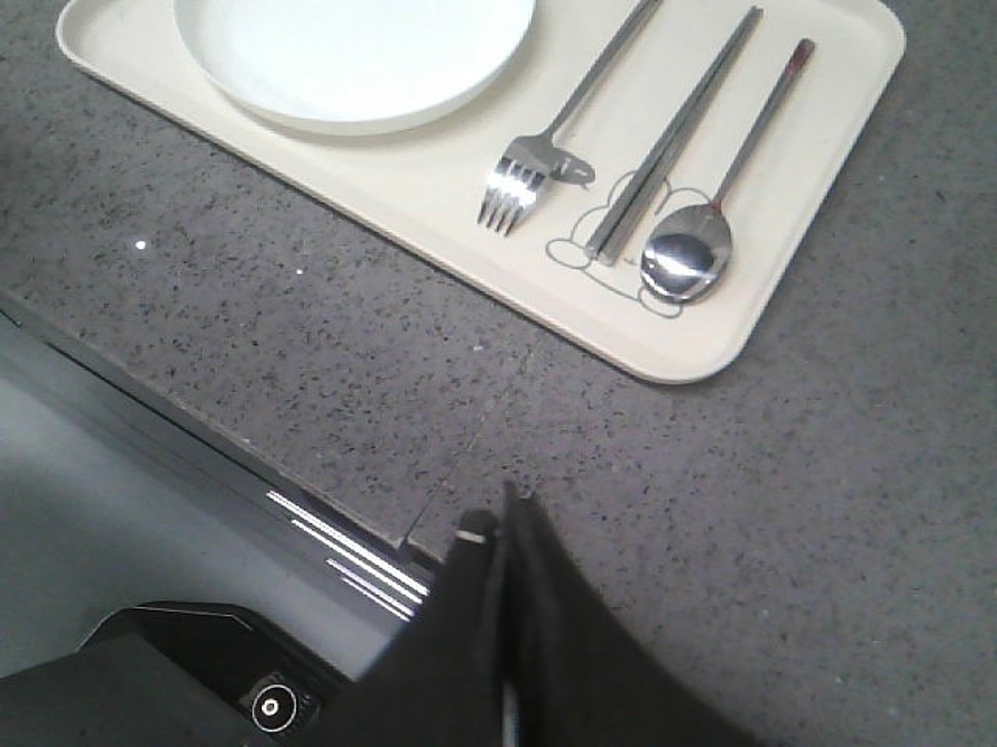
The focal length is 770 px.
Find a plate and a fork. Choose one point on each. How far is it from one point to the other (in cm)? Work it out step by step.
Plate: at (320, 66), depth ≈ 39.0 cm
Fork: at (531, 159), depth ≈ 35.6 cm
Gap in the image plane ≈ 11.9 cm
Depth gap = 39.0 − 35.6 = 3.4 cm
Distance = √(gap in the image plane² + depth gap²) = √(11.9² + 3.4²) = 12.4 cm
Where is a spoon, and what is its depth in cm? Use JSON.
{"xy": [687, 252], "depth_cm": 33.8}
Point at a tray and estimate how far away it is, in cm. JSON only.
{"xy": [413, 182], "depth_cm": 36.4}
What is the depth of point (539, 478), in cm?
30.4
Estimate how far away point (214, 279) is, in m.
0.340
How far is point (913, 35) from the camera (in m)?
0.420
